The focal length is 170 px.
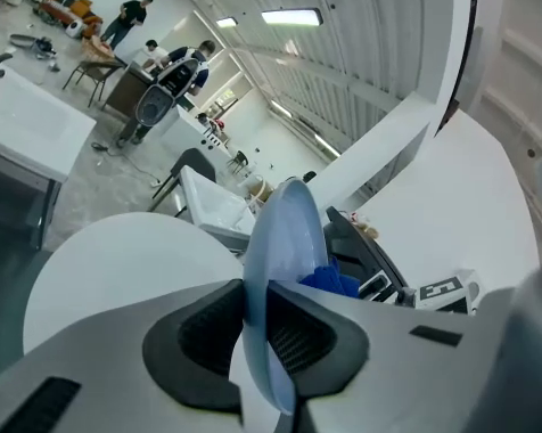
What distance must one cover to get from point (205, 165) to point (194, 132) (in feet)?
5.907

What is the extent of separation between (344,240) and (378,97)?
209.6cm

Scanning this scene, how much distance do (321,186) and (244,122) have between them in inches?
175.76

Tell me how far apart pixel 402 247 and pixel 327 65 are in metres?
2.773

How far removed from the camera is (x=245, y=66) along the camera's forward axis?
3752mm

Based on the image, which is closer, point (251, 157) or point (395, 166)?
point (395, 166)

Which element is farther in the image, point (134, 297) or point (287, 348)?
point (134, 297)

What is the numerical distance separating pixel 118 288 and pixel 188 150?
1.426 m

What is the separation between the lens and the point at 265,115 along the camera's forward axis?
183.32 inches

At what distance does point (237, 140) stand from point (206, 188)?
441.3 centimetres

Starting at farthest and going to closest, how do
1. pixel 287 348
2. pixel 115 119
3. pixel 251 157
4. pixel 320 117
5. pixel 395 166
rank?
1. pixel 251 157
2. pixel 320 117
3. pixel 395 166
4. pixel 115 119
5. pixel 287 348

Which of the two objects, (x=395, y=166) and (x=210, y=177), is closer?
(x=210, y=177)

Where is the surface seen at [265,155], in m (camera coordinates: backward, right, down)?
(-4.701, -0.127, -1.733)

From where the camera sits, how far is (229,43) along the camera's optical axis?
3.511m

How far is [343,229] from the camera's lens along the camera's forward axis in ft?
2.474

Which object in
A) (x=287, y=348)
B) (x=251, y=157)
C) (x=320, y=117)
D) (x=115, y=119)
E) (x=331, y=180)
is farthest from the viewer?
(x=251, y=157)

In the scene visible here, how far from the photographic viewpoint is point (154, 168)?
6.066ft

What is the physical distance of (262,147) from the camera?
4739 mm

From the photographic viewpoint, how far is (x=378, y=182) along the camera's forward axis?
3.378 m

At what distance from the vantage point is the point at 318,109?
364.5 cm

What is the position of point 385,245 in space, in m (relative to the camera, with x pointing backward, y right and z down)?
(-1.815, 1.299, 0.350)

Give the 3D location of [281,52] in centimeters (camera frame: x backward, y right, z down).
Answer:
(-262.4, 31.9, -330.1)

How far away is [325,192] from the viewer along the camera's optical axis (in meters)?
1.260
